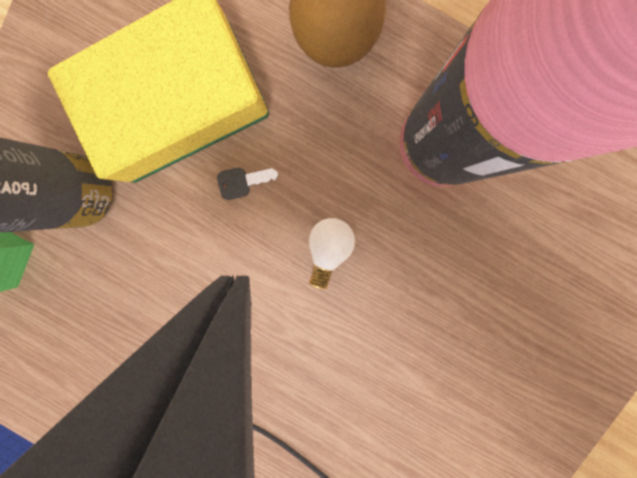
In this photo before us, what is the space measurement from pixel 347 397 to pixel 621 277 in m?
0.208

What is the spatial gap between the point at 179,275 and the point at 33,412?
6.75 inches

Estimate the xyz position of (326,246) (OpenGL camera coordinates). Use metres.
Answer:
(0.005, -0.005, -0.201)

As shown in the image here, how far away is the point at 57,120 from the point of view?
23.7 centimetres

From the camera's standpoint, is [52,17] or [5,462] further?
[5,462]

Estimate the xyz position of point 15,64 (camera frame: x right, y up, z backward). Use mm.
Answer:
(-222, 128, -235)

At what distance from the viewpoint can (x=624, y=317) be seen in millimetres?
221

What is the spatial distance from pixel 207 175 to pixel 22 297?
17.8 centimetres

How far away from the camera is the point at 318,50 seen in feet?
0.602

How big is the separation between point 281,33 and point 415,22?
0.090 metres

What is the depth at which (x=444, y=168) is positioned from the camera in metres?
0.166

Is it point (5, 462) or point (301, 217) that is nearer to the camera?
point (301, 217)

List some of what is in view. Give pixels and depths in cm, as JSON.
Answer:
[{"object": "sponge", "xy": [158, 91], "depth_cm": 19.4}, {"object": "bottle", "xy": [528, 92], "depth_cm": 8.2}, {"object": "ball", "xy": [336, 29], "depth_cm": 17.1}, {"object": "bulb", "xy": [328, 249], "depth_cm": 20.1}, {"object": "key", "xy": [241, 181], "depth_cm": 22.8}]

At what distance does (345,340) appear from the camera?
237 millimetres

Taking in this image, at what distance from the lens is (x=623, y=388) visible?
0.226 meters

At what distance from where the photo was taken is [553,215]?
0.219 meters

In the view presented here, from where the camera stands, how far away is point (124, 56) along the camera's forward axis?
19.3cm

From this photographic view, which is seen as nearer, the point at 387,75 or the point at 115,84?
the point at 115,84
